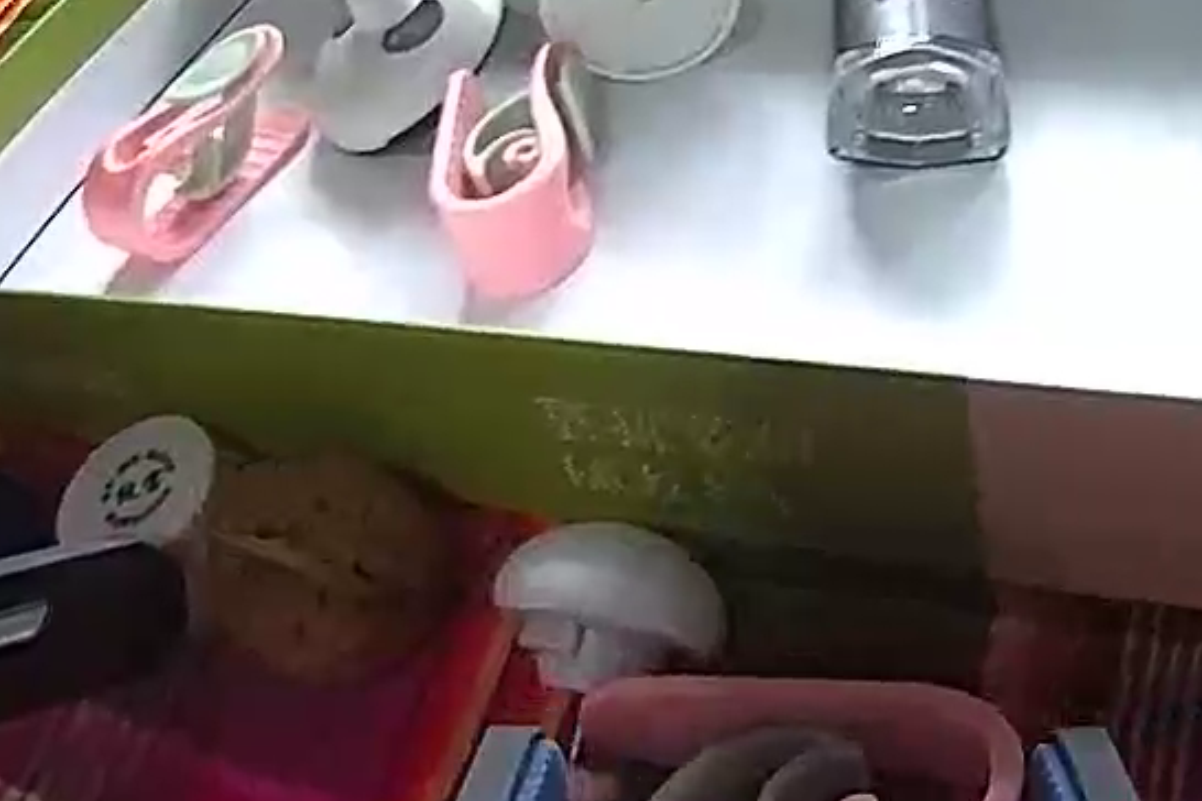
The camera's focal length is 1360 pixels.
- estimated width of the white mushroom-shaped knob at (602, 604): 2.1 cm
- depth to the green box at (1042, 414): 12.9 cm
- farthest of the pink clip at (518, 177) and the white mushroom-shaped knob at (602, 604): The pink clip
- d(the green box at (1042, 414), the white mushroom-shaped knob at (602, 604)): 5.1 cm
